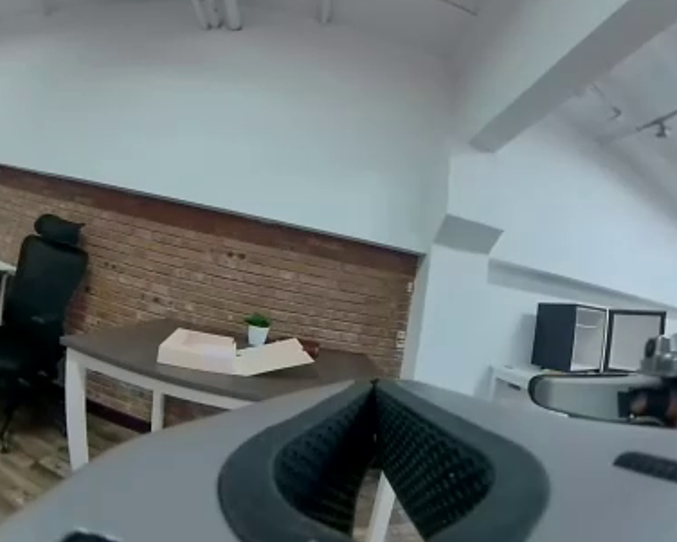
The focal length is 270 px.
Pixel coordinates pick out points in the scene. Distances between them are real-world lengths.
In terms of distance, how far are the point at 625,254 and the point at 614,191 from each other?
0.695 m

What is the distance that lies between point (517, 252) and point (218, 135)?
2119 millimetres

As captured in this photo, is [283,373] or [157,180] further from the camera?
[157,180]

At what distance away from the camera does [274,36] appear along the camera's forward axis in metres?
1.590

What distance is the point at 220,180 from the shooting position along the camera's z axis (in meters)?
1.473

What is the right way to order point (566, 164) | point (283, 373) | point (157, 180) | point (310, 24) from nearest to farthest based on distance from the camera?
point (283, 373)
point (157, 180)
point (310, 24)
point (566, 164)

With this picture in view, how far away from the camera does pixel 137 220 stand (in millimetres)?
1520

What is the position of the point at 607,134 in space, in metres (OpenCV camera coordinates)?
(2.768, -1.416, 1.810)

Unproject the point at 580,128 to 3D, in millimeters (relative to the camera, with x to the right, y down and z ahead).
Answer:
(2457, -1459, 1922)

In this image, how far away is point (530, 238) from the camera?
1.692m

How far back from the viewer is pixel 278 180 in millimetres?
1515

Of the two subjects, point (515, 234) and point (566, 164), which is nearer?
point (515, 234)

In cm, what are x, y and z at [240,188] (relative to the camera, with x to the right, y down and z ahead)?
(-56.6, -46.5, 148.5)

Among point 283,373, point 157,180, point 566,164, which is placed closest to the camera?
point 283,373

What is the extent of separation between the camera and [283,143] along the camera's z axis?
1.538m

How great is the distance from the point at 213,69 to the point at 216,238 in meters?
1.165

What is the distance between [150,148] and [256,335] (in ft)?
4.242

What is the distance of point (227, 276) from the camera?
5.156 feet

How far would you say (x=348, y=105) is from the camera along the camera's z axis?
161.3 centimetres

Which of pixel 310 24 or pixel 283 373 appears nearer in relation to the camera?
pixel 283 373

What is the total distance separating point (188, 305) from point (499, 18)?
2.631 meters

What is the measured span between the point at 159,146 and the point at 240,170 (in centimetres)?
55.7

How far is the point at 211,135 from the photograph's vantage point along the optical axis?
1.481 meters
